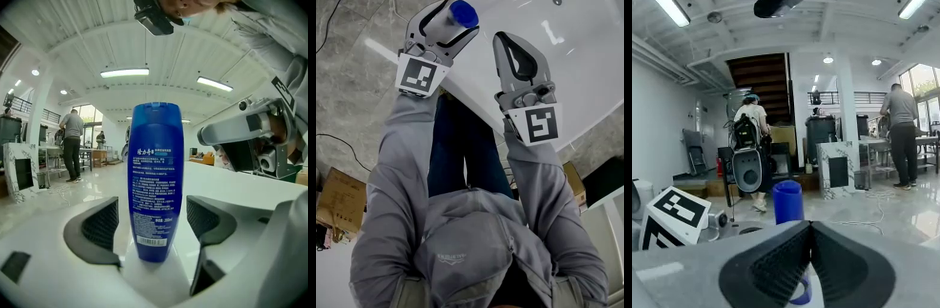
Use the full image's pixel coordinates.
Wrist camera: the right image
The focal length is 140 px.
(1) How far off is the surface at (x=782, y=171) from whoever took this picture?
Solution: I'd say 2.68 metres.
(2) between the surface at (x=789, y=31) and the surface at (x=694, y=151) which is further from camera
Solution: The surface at (x=694, y=151) is farther.
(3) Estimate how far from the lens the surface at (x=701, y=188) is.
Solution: 2.36 metres.
